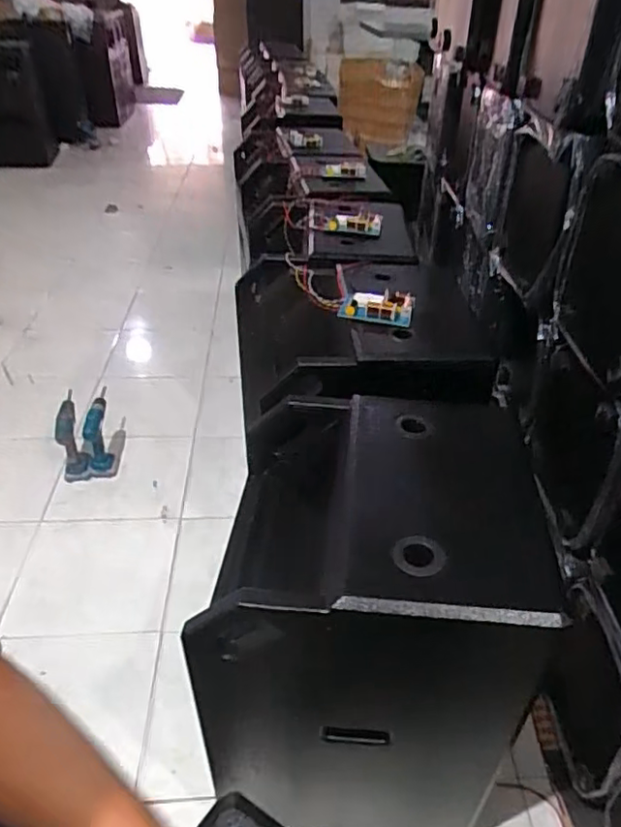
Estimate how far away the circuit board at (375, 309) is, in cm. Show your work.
Endpoints: (340, 300), (413, 312)
True size ~ 16.0 cm
Apparent size = sqrt((413 - 340)**2 + (312 - 300)**2) = 74 px
Focal length ~ 600 px
Distance = focal length * true size / apparent size = 600 * 16.0 / 74 = 129.7 cm
